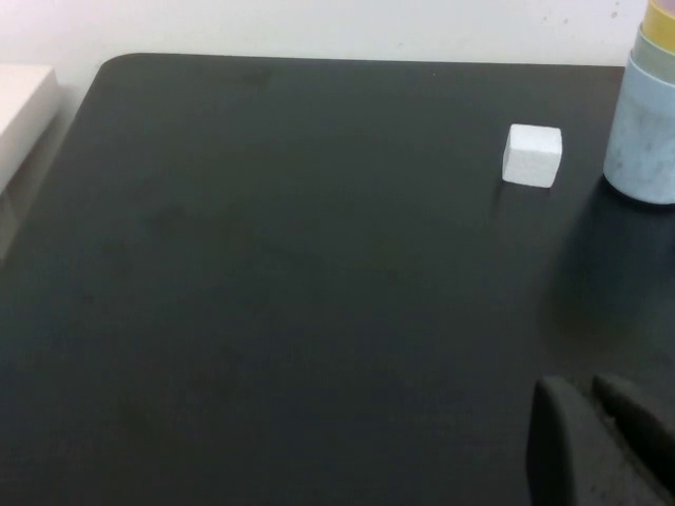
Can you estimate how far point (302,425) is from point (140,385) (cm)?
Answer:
7.9 centimetres.
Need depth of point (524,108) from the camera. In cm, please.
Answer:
53.9 centimetres.
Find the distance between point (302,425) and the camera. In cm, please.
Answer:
29.0 centimetres.
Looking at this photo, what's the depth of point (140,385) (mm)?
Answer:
303 millimetres.
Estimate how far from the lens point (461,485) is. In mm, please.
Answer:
272 millimetres.
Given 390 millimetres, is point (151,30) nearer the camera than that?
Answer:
Nope.
